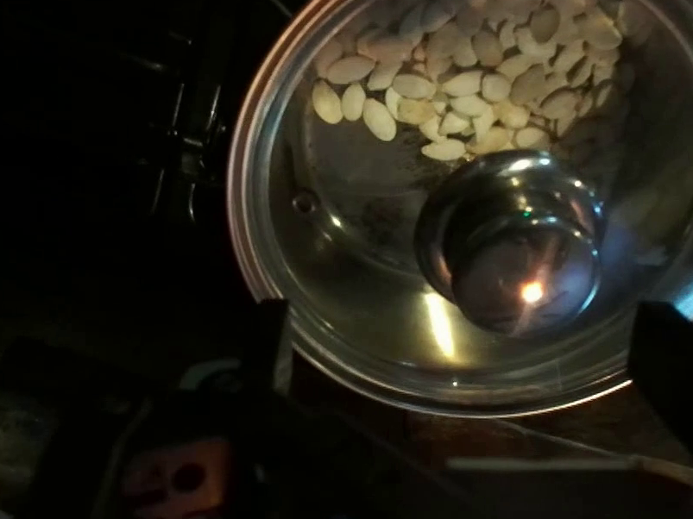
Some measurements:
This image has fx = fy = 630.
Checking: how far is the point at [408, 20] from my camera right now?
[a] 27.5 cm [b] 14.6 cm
a
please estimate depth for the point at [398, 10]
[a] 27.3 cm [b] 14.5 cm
a
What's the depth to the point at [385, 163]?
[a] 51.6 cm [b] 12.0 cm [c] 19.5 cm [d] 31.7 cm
d
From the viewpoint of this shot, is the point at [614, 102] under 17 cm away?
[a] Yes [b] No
b
